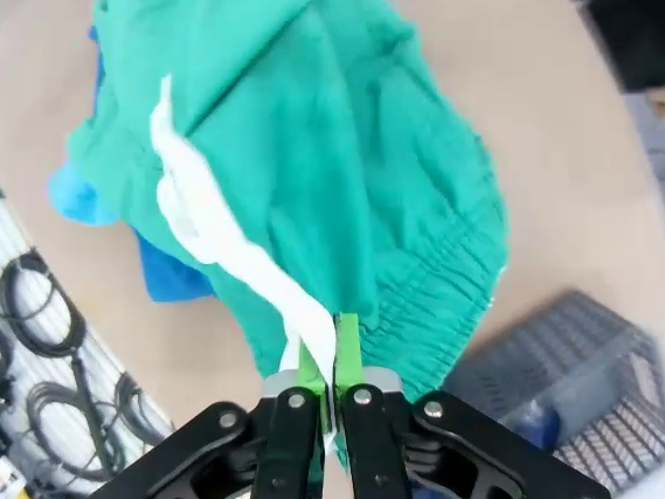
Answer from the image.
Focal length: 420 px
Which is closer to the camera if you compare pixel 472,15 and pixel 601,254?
Pretty sure it's pixel 472,15.

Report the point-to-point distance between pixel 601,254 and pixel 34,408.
Somewhere around 936 millimetres.

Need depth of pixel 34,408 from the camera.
Roughly 635 millimetres from the viewpoint.

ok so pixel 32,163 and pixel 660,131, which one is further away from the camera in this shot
Probably pixel 660,131.

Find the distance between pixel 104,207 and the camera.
About 340 millimetres.

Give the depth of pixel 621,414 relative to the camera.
Looks like 414 millimetres.

